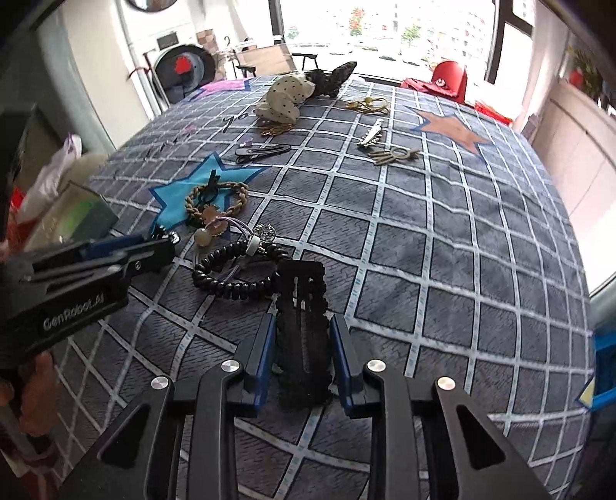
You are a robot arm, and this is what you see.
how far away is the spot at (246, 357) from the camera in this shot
Estimated at 8.5 centimetres.
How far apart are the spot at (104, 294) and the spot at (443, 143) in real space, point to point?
Looks like 33.8 centimetres.
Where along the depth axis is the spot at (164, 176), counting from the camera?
Depth: 22.7 centimetres.
